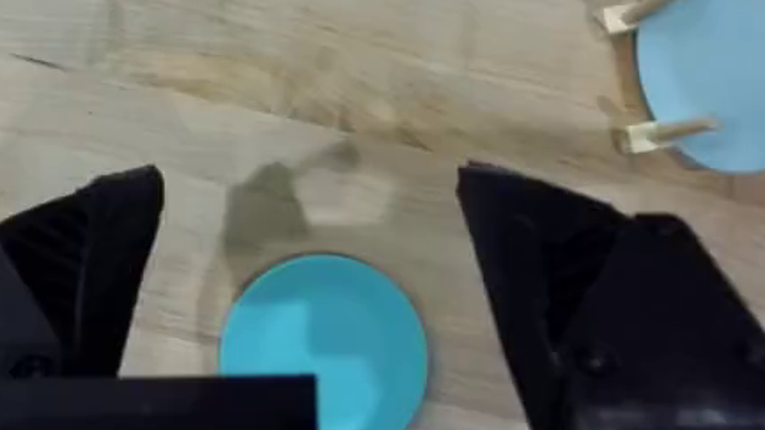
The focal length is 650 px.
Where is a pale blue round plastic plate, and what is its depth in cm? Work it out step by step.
Position in the image: (324, 321)
Edges: (255, 279), (409, 420)
Span in pixels = √((409 - 255)² + (420 - 279)²) = 209 px
Physical span ≈ 11.4 cm
Distance from the camera = focal length × physical span / span in pixels = 650 × 11.4 / 209 = 35.5 cm
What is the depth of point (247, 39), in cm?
38.0
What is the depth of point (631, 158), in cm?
36.9
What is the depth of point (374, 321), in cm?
36.0
